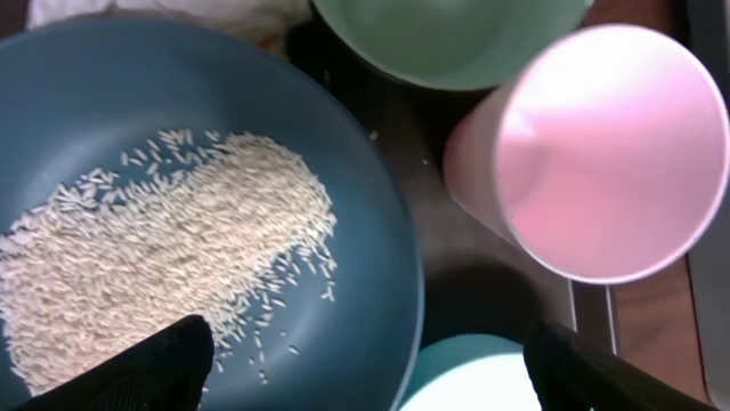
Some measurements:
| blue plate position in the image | (103, 93) |
